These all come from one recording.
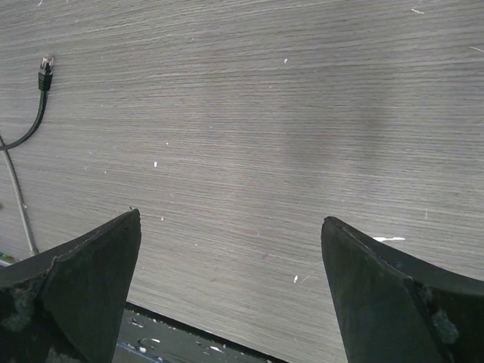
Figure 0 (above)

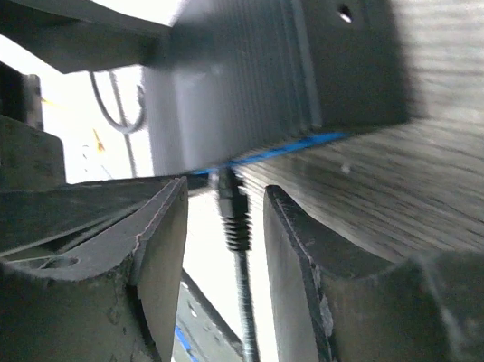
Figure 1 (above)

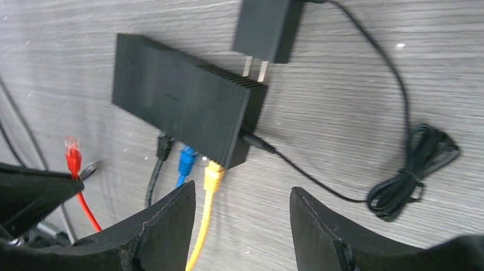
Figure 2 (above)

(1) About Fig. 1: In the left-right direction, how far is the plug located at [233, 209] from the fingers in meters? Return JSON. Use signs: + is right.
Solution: {"right_m": 0.005}
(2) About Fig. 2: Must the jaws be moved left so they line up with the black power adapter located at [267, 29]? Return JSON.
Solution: {"answer": false}
